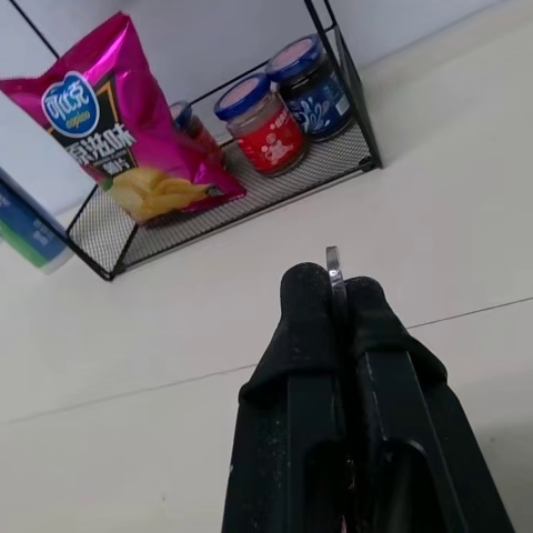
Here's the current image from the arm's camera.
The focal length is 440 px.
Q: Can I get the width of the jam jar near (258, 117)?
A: 5.5 cm.
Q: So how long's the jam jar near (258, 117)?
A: 9.1 cm.
